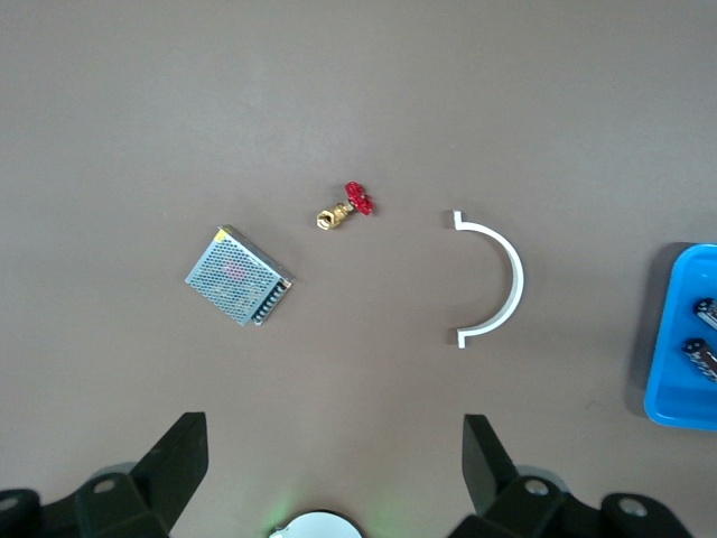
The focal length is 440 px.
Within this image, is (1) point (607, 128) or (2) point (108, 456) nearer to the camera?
(1) point (607, 128)

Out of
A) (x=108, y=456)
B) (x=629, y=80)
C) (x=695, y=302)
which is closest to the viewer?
(x=629, y=80)

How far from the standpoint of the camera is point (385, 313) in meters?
0.655

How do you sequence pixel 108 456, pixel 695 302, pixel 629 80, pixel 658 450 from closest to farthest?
pixel 629 80 → pixel 695 302 → pixel 658 450 → pixel 108 456

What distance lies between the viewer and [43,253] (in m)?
0.687

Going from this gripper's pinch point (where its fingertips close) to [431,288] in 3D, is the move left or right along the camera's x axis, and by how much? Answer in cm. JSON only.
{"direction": "right", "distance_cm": 11.3}

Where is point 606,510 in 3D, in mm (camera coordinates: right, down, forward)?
(55, 53, 97)

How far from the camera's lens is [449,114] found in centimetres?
58.8

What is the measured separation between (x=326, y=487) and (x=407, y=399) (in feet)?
0.697

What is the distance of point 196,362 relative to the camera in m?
0.701

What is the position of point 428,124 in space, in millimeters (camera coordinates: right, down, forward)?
(91, -204, 594)

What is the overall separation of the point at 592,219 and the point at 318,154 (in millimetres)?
392

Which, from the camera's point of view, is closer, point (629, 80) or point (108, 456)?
point (629, 80)

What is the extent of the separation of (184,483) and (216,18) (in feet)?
2.086

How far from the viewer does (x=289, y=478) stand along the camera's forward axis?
2.392 ft

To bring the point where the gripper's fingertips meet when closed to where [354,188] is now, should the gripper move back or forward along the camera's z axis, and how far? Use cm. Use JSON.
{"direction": "forward", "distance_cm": 42.1}

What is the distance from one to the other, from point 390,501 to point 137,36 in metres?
0.809

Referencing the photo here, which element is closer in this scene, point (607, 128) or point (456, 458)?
point (607, 128)

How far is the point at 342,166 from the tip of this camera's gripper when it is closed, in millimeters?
501

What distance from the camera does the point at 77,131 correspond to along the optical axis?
64.1 centimetres

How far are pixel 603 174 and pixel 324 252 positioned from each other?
401 millimetres

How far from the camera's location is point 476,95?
58.0 centimetres

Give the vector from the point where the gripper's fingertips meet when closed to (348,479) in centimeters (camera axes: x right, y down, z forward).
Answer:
(-1.1, 27.9, 55.4)

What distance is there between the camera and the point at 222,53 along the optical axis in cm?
60.0

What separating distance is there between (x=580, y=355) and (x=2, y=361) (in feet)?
3.089

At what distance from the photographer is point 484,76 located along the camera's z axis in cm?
57.4

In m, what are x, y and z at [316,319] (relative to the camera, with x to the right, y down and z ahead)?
(-0.070, 0.071, 0.667)
